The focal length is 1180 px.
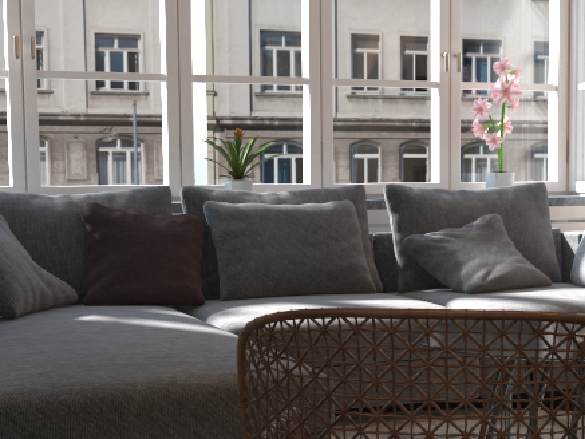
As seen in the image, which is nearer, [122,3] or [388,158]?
[388,158]

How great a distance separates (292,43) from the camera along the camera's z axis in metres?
55.7

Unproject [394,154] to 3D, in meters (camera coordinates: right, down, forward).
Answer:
(4.72, -2.98, 54.87)

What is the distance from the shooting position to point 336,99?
182 ft

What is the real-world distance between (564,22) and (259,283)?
8.11ft

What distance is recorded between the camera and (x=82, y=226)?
4663 millimetres

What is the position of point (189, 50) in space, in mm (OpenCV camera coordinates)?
(-464, -765, 5482)

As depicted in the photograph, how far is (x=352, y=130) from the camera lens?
55.2 meters

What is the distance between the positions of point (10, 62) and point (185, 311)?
1420mm

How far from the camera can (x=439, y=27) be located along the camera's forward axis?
19.4ft

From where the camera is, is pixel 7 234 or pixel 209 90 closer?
pixel 7 234

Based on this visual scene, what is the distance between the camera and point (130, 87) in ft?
193

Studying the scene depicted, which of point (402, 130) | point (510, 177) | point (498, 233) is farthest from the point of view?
point (402, 130)

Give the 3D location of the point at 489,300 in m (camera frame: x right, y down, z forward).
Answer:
(0.77, 0.32, 4.59)

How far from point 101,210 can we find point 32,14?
43.4 inches

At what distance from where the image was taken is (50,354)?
10.7 ft

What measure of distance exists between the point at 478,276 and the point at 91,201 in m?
1.59

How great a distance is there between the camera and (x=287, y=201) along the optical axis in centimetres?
503

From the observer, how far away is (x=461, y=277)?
15.9 feet

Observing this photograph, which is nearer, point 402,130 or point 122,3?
point 402,130

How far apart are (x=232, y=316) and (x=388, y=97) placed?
168 ft

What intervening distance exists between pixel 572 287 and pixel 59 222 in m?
2.14

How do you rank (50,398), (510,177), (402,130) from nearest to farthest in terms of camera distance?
(50,398), (510,177), (402,130)
